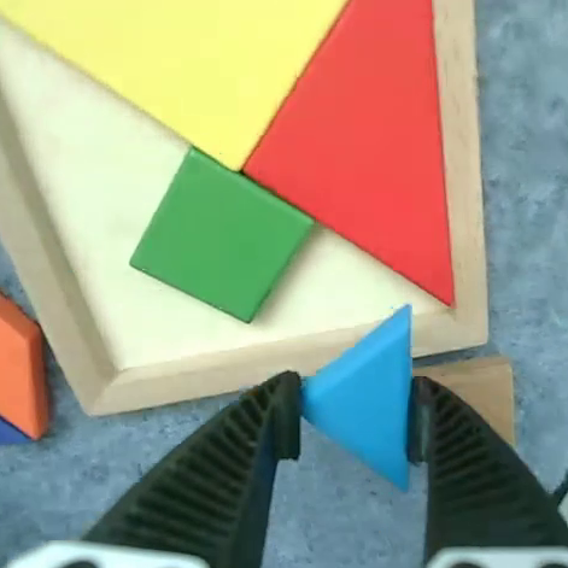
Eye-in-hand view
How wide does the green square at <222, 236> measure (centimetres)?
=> 3.4 cm
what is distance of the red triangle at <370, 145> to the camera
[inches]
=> 5.1 in
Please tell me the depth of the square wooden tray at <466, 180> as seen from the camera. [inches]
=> 5.3 in
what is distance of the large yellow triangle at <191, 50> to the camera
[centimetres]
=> 11.7 cm
